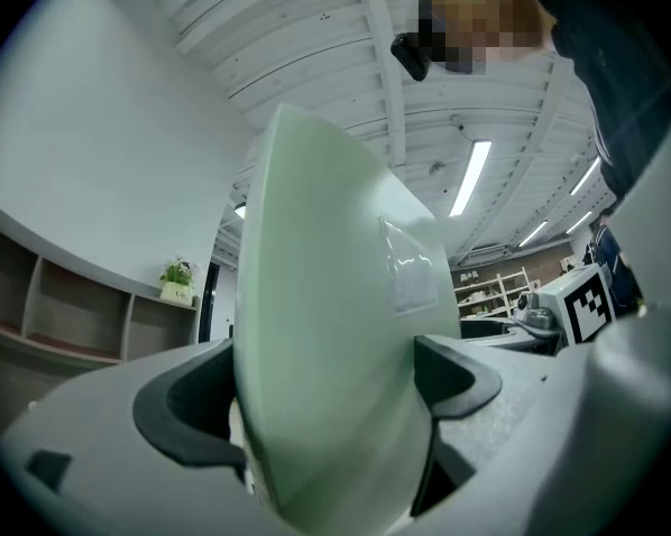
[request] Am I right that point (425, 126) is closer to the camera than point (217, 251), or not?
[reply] Yes.
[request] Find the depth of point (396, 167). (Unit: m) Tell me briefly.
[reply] 1.58 m.
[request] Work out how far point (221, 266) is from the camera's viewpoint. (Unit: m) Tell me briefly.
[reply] The camera is 3.94 m from point (221, 266).
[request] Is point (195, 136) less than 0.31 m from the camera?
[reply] No.
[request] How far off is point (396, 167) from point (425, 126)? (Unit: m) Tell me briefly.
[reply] I get 0.55 m.
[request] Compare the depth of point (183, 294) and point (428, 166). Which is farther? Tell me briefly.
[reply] Point (428, 166), I'd say.
